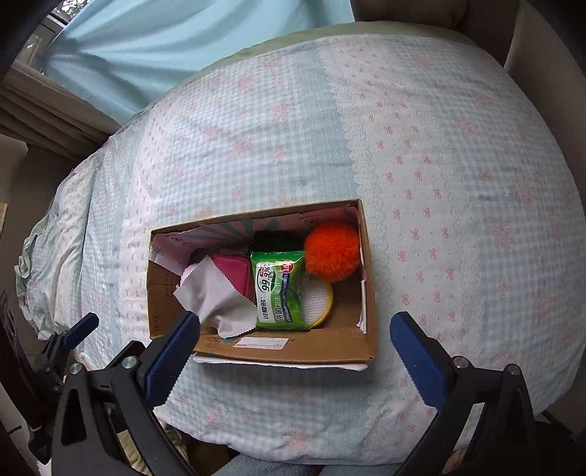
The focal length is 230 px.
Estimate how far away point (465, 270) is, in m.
0.254
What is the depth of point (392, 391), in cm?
25.4
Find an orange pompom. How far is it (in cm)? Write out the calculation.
Location: (332, 246)
Opposite edges: (331, 220), (332, 282)
Apparent size = √((332 − 331)² + (282 − 220)²) = 62 px
True size ≈ 7.2 cm
Depth = focal length × true size / apparent size = 230 × 7.2 / 62 = 26.7 cm
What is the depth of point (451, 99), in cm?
28.0
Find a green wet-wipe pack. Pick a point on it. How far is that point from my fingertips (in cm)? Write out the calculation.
Where the fingertips would meet: at (295, 312), depth ≈ 12.9 cm
Green wet-wipe pack: at (277, 270), depth ≈ 27.6 cm
Forward = object depth − fingertip depth = 27.6 − 12.9 = 14.7 cm
Right of the fingertips ≈ -2.1 cm
Down from the fingertips ≈ -1.3 cm
Distance = √(forward² + right² + down²) = √(14.7² + (-2.1)² + (-1.3)²) = 14.9 cm
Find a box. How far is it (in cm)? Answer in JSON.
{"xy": [344, 342], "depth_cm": 23.6}
